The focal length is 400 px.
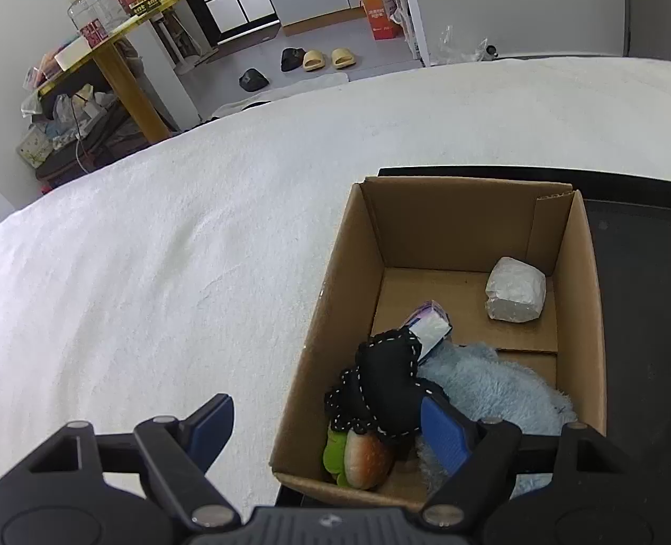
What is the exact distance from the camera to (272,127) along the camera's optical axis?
0.574 m

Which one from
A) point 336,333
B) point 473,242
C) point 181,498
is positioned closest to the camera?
point 181,498

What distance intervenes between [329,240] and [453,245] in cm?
13.7

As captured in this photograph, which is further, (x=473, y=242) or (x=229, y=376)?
(x=229, y=376)

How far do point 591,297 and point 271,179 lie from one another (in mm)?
404

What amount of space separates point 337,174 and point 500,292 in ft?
0.860

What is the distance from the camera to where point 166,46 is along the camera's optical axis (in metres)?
2.354

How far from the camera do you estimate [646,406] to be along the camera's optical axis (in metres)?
0.197

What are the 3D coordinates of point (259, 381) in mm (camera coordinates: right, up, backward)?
(-62, -88, -307)

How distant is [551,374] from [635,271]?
0.418ft

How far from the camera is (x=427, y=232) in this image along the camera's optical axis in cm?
28.0

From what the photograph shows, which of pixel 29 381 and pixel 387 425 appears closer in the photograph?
pixel 387 425

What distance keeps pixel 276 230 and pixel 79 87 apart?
1.373 metres

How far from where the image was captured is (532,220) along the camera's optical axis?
241 millimetres

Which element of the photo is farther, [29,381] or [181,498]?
[29,381]

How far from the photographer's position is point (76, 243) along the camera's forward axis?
571 millimetres

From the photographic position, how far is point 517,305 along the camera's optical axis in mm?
240

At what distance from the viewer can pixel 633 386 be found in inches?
8.21

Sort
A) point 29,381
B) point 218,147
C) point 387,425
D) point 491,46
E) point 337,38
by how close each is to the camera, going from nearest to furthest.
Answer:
1. point 387,425
2. point 29,381
3. point 218,147
4. point 491,46
5. point 337,38

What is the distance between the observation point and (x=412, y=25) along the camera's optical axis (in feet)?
4.641

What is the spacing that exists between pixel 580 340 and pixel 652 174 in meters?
0.291

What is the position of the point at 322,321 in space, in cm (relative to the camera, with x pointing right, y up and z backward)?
(-0.7, -2.6, -20.9)

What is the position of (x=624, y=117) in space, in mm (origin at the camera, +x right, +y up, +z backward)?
(373, 212, -381)
